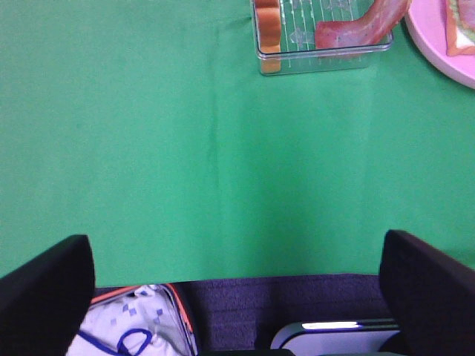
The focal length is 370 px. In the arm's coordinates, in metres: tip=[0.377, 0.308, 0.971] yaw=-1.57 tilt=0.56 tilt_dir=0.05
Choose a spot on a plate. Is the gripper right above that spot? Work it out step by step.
Plate: pixel (426, 14)
Going straight down, the gripper lands at: (237, 242)
Gap right in the image: about 0.205 m
Gap up in the image: about 0.247 m
Image right, in the arm's axes = (cos(yaw), sin(yaw)) = (cos(-1.57), sin(-1.57)) = (0.001, -1.000)
Image up, in the arm's axes = (-sin(yaw), cos(yaw)) = (1.000, 0.001)
Move = gap right * image right + gap up * image up = 0.205 * (0.001, -1.000) + 0.247 * (1.000, 0.001) = (0.247, -0.205) m
Target = tip + move = (0.377, 0.308) + (0.247, -0.205) = (0.624, 0.103) m
Length of the move = sqrt(0.247^2 + (-0.205)^2) = 0.321 m
Lined up (within 0.02 m)? 0.321 >= 0.02, so no
